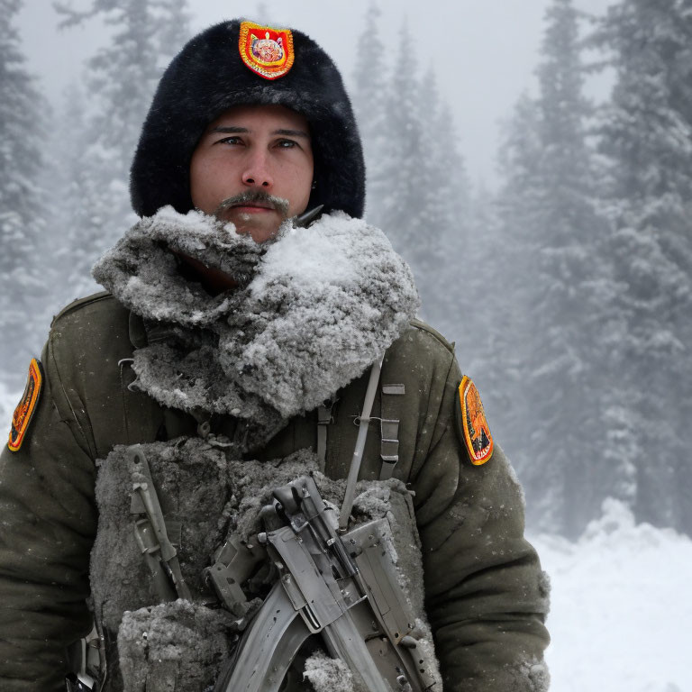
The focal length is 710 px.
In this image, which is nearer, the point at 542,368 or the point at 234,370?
the point at 234,370

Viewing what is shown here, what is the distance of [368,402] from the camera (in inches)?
91.1

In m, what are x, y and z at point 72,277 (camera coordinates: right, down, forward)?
(-9.72, -2.42, 25.19)

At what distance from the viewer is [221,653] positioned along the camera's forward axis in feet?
6.89

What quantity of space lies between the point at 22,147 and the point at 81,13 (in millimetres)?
5415

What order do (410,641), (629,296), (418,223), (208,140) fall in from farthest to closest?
(418,223) → (629,296) → (208,140) → (410,641)

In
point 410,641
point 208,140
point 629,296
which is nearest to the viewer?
point 410,641

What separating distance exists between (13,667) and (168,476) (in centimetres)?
80

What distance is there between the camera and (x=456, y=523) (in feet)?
7.71

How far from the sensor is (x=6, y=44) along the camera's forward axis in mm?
24750

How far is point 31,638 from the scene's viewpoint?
231cm

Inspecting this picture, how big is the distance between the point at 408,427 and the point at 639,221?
1921 cm

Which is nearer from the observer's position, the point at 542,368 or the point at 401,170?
the point at 542,368

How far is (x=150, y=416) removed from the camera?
2.33m

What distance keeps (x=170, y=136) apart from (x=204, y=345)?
0.87 meters

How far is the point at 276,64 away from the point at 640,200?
19.2m

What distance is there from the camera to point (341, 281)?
7.39 feet

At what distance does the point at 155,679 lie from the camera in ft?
6.63

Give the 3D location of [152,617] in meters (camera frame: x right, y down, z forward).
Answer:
(-0.56, 0.79, 2.06)

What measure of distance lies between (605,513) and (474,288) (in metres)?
13.7

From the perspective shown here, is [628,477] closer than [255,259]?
No

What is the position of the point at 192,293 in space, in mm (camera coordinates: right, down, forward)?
(-516, -177, 2379)

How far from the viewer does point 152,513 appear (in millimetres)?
2170
